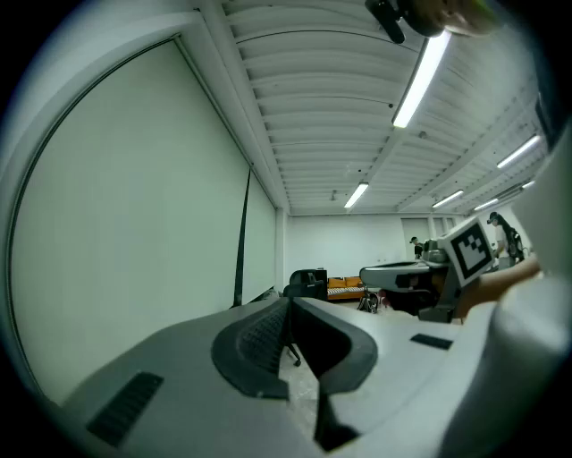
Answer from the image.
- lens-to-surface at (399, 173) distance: 2.45 m
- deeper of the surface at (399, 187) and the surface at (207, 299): the surface at (399, 187)
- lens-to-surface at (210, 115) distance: 0.93 m
